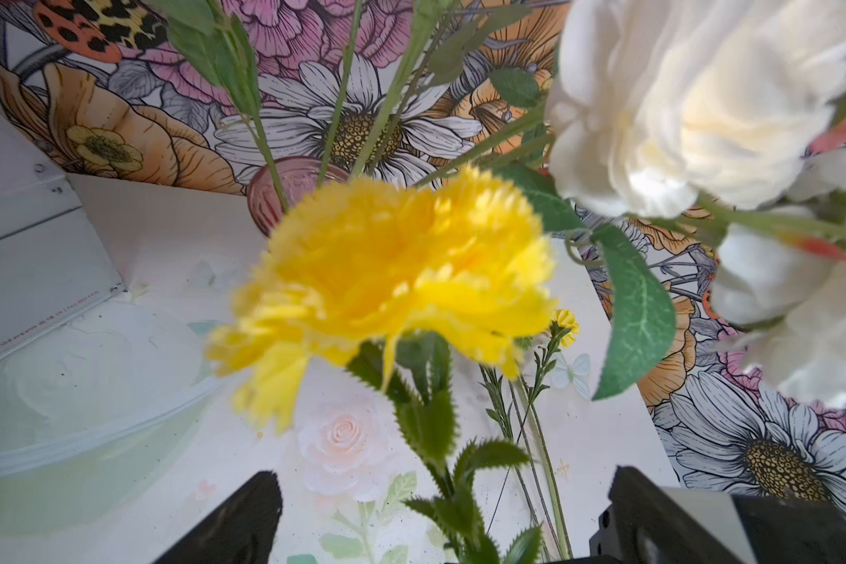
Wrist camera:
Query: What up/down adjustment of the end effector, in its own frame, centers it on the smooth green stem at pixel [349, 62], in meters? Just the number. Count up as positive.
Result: 0.131
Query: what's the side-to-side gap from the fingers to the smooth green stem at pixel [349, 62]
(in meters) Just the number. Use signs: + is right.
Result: -0.107
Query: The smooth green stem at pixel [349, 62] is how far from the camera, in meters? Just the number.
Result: 0.368
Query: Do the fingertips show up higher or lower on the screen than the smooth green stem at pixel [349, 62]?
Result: lower
